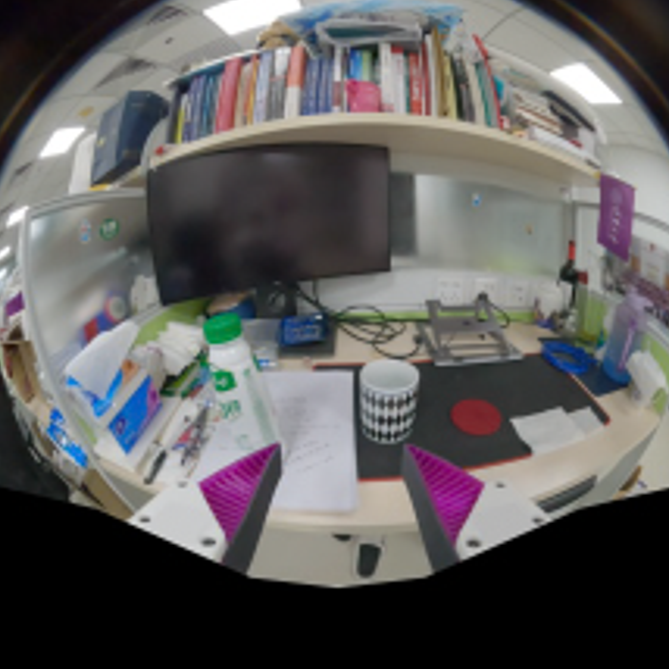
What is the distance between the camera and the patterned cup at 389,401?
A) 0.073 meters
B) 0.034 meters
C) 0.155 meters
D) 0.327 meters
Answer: D)
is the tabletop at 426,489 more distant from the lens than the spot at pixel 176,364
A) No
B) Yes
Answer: A)
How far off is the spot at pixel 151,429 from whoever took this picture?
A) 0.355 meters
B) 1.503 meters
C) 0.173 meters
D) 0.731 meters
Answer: A)
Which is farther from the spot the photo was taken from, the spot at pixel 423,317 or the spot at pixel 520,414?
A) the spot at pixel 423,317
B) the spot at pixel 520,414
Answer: A)
